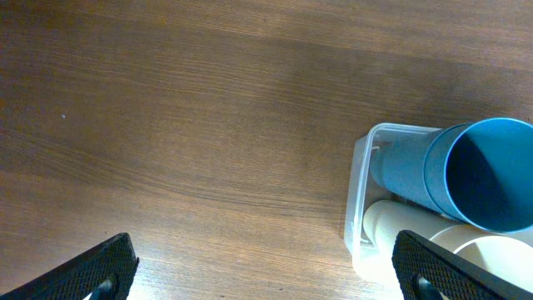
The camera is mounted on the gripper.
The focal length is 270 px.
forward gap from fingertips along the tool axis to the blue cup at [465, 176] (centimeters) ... 17
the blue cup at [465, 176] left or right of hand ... right
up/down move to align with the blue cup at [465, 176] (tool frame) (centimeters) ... down by 7
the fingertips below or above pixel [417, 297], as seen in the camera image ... above
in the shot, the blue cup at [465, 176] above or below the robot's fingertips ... above
